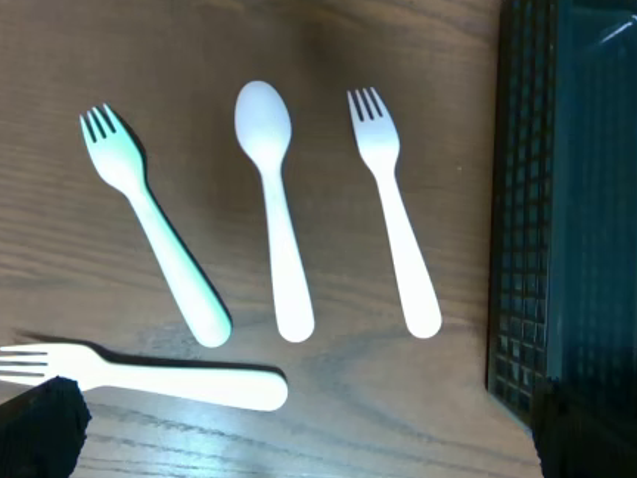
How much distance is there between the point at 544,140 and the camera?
10.01 inches

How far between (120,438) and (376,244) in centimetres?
19.0

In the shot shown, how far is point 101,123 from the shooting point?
27.8 centimetres

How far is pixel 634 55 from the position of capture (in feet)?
1.06

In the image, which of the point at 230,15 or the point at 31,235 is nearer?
the point at 31,235

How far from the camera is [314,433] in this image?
28.7 cm

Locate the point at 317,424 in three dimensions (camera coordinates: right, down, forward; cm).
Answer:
(-0.1, 11.1, 28.8)

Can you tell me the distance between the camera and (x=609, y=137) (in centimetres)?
31.9

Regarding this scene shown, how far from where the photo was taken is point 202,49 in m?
0.29

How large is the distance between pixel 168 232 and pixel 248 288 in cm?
5.8

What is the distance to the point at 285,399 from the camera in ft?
0.93

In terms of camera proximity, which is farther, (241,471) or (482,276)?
(482,276)

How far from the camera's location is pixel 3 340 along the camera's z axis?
0.27m

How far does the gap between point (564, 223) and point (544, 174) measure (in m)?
0.03

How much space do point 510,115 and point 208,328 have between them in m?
0.22

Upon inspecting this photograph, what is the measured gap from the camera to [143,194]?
28.1 centimetres

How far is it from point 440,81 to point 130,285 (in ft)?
0.76

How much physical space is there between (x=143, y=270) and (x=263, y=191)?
0.09 metres

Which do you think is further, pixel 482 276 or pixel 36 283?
pixel 482 276

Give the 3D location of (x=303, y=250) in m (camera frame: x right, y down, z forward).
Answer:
(-0.010, 0.007, 0.293)

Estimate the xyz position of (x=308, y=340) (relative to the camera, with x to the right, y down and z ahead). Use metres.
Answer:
(-0.006, 0.061, 0.290)
